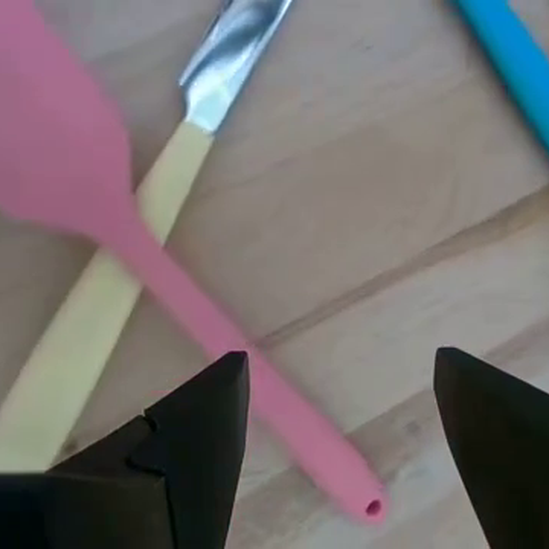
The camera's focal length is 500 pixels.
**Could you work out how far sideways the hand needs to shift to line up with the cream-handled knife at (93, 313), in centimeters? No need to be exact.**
7 to the left

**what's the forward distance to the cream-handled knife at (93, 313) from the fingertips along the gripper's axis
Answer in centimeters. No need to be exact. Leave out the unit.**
3

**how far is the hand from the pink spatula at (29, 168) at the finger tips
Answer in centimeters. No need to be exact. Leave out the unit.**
9

